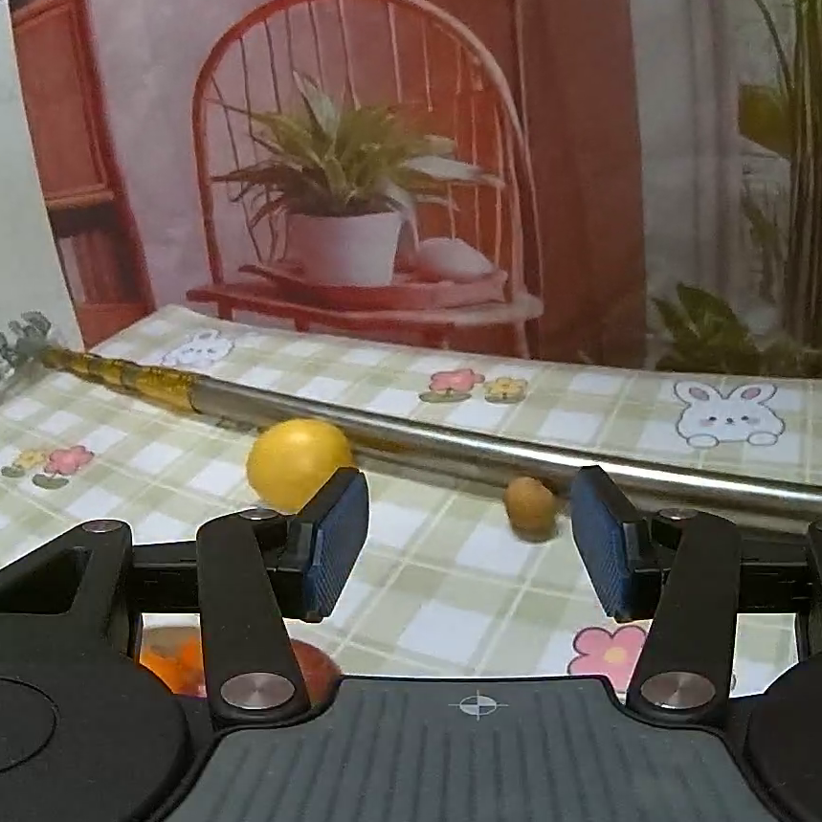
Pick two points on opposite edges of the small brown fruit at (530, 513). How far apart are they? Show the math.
Physical size ≈ 3.2 cm
Opposite edges: (530, 477), (530, 538)
Size in the image = 538 − 477 = 61 px
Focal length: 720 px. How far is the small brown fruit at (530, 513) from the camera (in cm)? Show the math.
Depth = focal length × physical size / size in the image = 720 × 3.2 / 61 = 37.8 cm
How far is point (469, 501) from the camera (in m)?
0.40
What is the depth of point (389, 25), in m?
0.67
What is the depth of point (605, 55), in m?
0.62
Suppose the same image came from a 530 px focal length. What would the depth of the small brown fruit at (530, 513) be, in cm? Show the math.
Depth = focal length × physical size / size in the image = 530 × 3.2 / 61 = 27.8 cm
